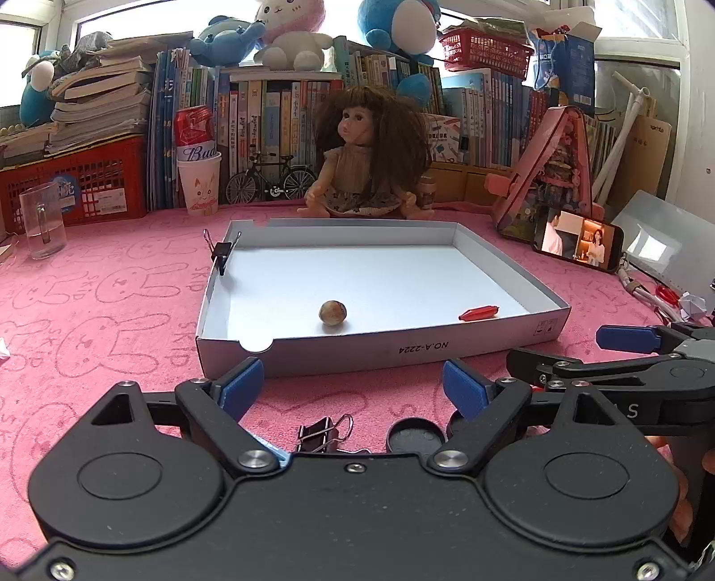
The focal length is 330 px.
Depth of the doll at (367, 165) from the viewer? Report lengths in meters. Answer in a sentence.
In this image, the depth of the doll at (367, 165) is roughly 0.513 m.

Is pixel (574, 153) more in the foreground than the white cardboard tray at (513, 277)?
no

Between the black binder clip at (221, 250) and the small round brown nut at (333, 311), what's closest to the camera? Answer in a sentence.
Of the black binder clip at (221, 250) and the small round brown nut at (333, 311), the camera is closer to the small round brown nut.

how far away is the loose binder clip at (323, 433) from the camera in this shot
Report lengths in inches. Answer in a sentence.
Measured from the camera, the loose binder clip at (323, 433) is 6.2 in away.

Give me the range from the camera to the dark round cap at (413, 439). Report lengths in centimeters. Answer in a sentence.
From the lens, the dark round cap at (413, 439) is about 17.0 cm away.

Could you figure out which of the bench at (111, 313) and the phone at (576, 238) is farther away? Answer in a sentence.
Comparing the phone at (576, 238) and the bench at (111, 313), the more distant object is the phone.

